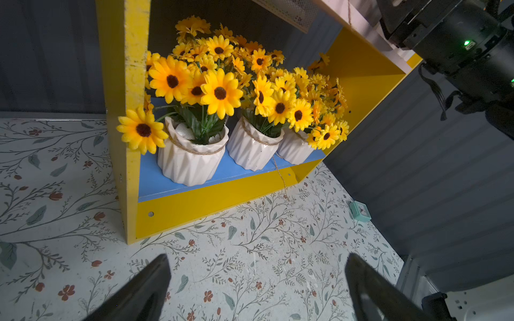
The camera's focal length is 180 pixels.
Q1. What advance is still needed to bring the fingertips level with the sunflower pot at (x=188, y=162) (cm)?
A1. Approx. 14.5 centimetres.

Q2. Does the sunflower pot at (x=188, y=162) appear on the right-hand side relative to the gripper?
A2. No.

